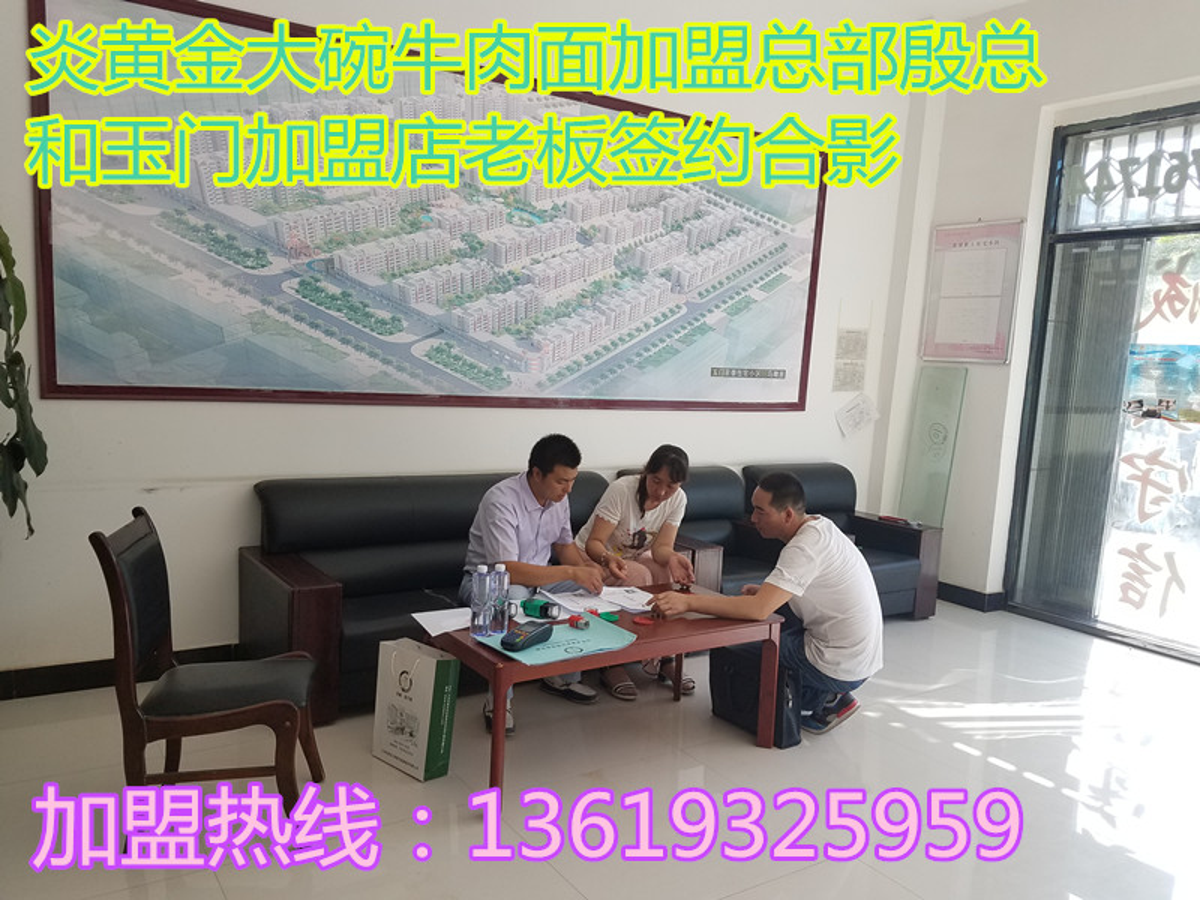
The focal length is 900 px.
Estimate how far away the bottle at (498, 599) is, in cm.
302.7
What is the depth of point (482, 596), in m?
2.939
